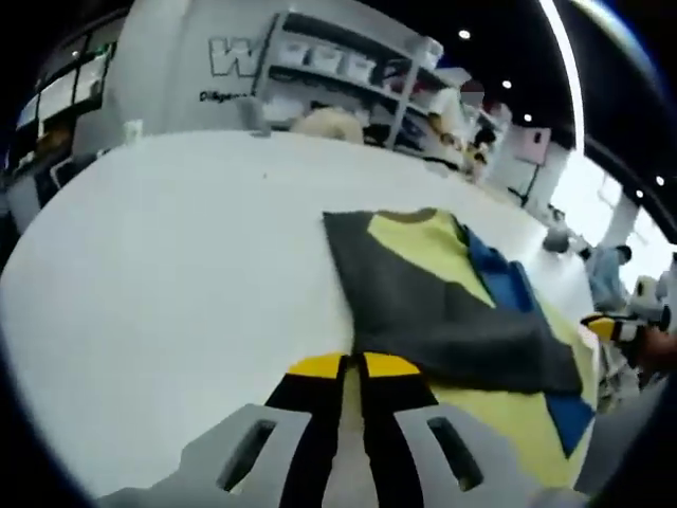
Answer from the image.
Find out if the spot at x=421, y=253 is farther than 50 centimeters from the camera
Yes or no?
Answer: no
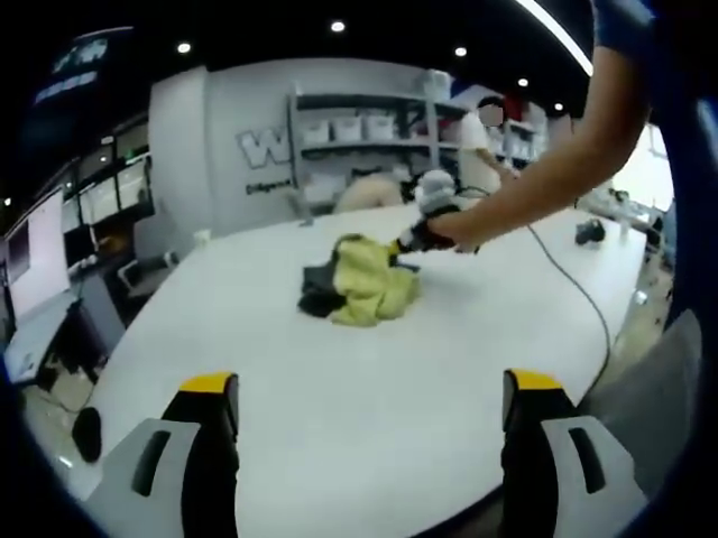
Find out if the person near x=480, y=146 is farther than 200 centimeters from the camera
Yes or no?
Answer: no
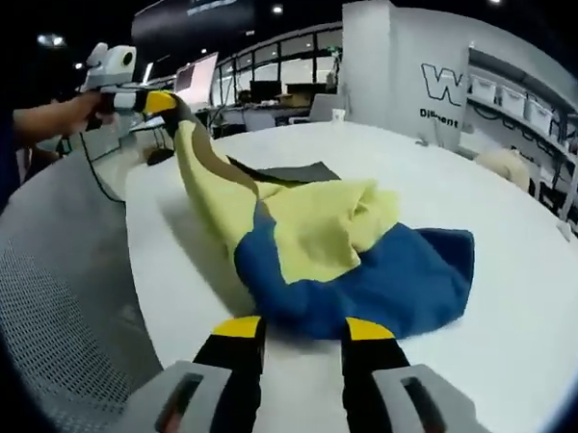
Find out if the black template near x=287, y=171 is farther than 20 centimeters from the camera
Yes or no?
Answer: yes
